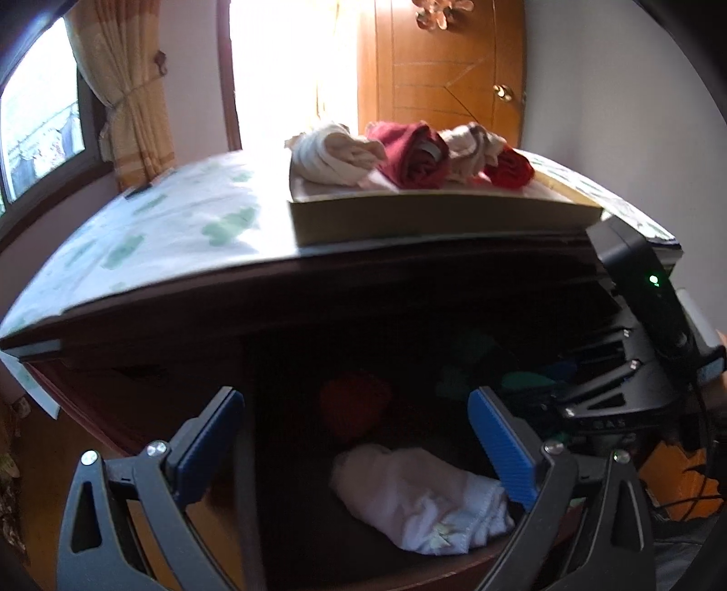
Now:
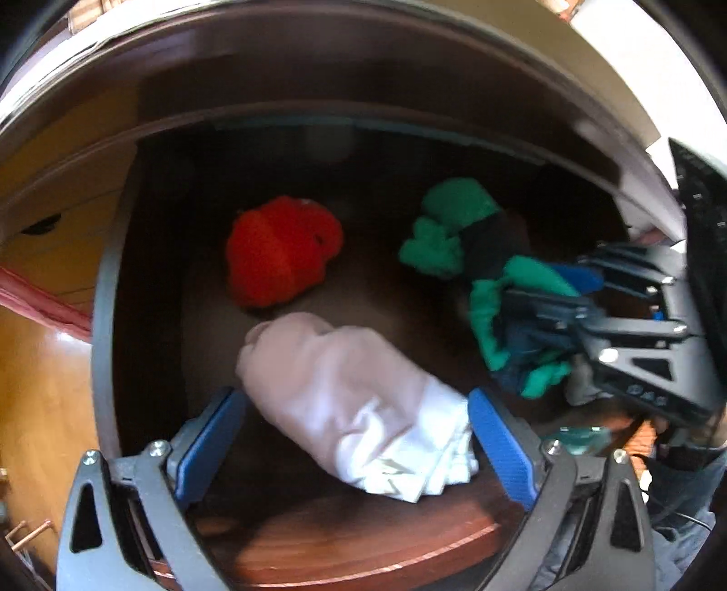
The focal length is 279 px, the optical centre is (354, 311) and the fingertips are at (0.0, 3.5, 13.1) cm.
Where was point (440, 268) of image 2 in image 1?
[461, 394]
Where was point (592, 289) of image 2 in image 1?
[570, 373]
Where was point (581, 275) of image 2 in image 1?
[560, 367]
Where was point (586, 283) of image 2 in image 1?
[565, 371]
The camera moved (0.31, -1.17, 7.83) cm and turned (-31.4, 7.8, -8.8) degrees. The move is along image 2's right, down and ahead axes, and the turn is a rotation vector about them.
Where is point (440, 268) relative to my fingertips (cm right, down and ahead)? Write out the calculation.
In image 1: (461, 394)
Lens distortion: too large to triangulate
Estimated depth ≈ 18.3 cm
Right of the camera ≈ 5.9 cm
Down from the camera ≈ -2.9 cm
Offset = (right, down, depth) - fingertips = (5.9, -2.9, 18.3) - (0.0, 3.5, 13.1) = (5.9, -6.4, 5.2) cm
Between the fingers? no
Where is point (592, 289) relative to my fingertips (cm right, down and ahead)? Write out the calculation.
In image 1: (570, 373)
Lens distortion: too large to triangulate
Estimated depth ≈ 11.2 cm
Right of the camera ≈ 13.2 cm
Down from the camera ≈ -1.2 cm
Offset = (right, down, depth) - fingertips = (13.2, -1.2, 11.2) - (0.0, 3.5, 13.1) = (13.2, -4.7, -1.9) cm
Between the fingers? no
